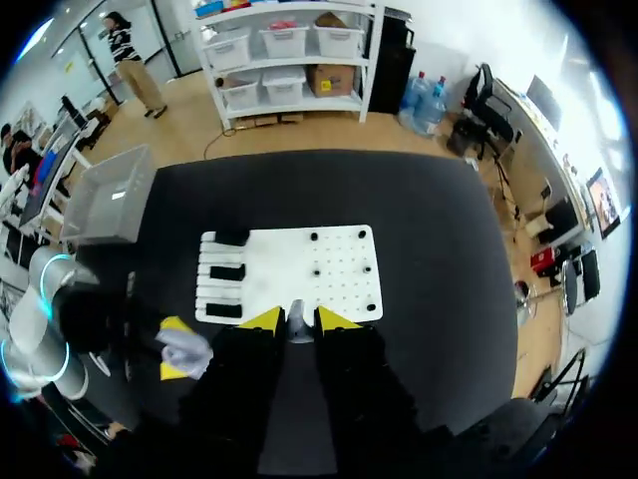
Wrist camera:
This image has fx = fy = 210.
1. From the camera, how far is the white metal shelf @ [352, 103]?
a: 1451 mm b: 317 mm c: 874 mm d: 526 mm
a
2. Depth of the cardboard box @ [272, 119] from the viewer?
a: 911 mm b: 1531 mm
b
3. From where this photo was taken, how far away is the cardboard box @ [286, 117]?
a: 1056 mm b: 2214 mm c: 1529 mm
c
